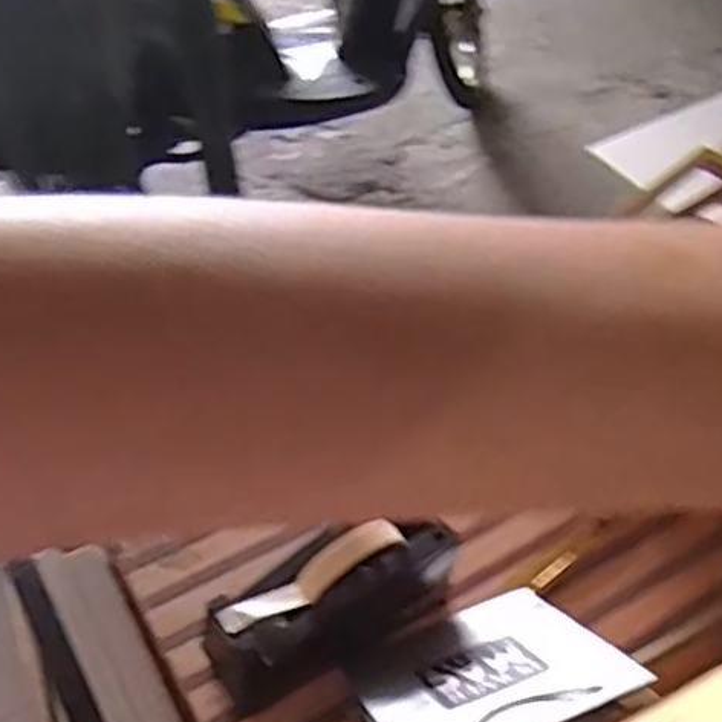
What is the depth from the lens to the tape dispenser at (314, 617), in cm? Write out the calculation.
Edges: (212, 670), (452, 531)
Physical size across the line of sight ≈ 21.6 cm
Apparent size = sqrt((452 - 212)^2 + (670 - 531)^2) = 277 px
Focal length ≈ 930 px
Depth = focal length * physical size / apparent size = 930 * 21.6 / 277 = 72.5 cm
